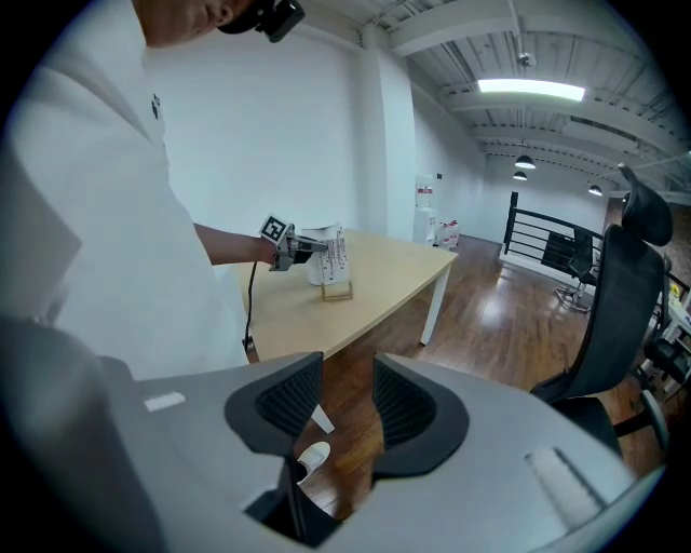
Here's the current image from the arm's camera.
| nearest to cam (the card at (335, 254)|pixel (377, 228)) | the card at (335, 254) |
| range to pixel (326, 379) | 95.9 centimeters |
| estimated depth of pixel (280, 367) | 8.0 centimeters |
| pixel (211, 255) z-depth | 31.6 centimeters |
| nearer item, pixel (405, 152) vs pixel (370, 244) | pixel (370, 244) |
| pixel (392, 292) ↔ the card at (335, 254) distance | 24.0 centimeters |
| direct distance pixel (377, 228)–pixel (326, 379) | 133.4 centimeters |
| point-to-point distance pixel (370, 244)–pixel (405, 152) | 109.3 centimeters |
